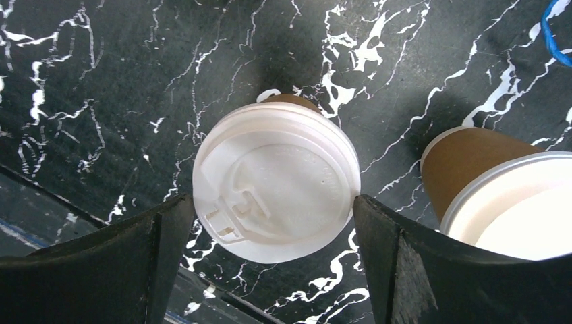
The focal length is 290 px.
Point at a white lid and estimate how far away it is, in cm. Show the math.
Location: (276, 169)
Edges: (193, 182), (359, 182)
Apparent span = 359 - 193 = 166 px
True span ~ 8.2 cm
Depth = focal length * true span / apparent span = 290 * 8.2 / 166 = 14.3 cm
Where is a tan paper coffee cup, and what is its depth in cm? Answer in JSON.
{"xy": [467, 150], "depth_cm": 18.3}
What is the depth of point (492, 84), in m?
0.208
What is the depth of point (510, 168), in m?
0.141
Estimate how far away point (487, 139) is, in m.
0.185
